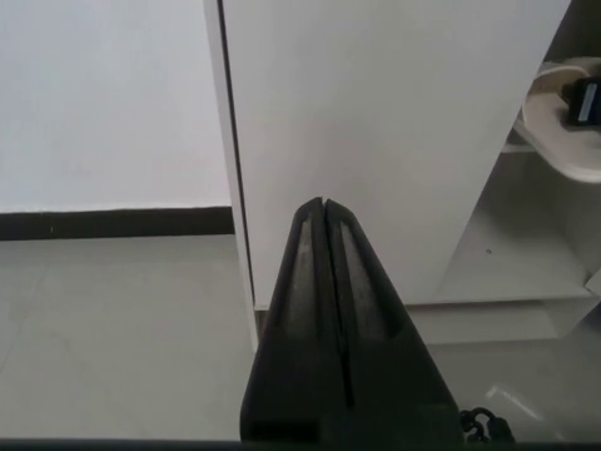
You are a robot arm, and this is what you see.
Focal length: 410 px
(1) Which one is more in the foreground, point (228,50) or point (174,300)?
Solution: point (228,50)
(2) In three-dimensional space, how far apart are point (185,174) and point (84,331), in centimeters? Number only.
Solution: 29.4
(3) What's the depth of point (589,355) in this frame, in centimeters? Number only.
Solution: 63.6
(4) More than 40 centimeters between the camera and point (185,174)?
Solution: Yep
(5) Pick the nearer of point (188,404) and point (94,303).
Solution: point (188,404)
